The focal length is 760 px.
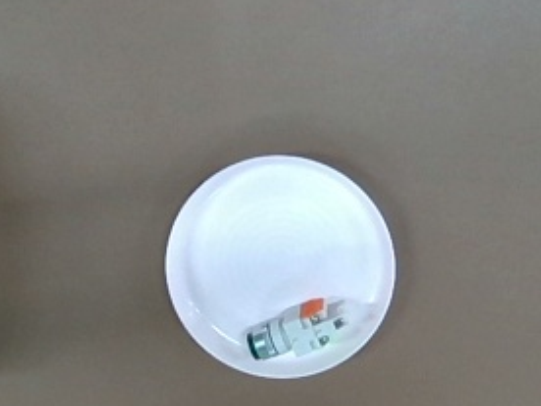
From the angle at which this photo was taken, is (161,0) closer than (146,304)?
Yes

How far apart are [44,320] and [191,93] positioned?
0.765 ft

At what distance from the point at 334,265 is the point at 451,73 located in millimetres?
180

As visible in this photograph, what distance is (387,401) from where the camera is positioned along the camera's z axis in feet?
2.115

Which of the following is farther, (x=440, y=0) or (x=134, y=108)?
(x=134, y=108)

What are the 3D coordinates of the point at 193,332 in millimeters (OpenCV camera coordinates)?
(-62, 104, 626)

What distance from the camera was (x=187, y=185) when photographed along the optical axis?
62.8 centimetres

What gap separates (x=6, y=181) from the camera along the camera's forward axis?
2.113 ft

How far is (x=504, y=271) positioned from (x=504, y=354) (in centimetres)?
7.1

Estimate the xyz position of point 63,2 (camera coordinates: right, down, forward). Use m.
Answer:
(-0.164, -0.160, 0.611)

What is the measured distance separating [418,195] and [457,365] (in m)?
0.149

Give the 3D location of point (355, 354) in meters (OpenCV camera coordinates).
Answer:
(0.072, 0.126, 0.638)

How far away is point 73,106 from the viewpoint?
0.626 metres

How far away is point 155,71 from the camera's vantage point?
0.613 m

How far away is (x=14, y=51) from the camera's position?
0.622m

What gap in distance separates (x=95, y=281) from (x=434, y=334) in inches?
11.30

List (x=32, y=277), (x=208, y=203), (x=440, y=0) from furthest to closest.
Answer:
1. (x=32, y=277)
2. (x=208, y=203)
3. (x=440, y=0)

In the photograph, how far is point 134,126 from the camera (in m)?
0.623

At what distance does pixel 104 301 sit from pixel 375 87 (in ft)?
0.945

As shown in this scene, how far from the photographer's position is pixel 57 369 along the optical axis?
26.43 inches

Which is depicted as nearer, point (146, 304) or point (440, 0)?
point (440, 0)

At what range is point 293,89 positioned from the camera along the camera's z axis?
1.979 feet

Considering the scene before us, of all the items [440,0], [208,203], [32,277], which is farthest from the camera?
[32,277]
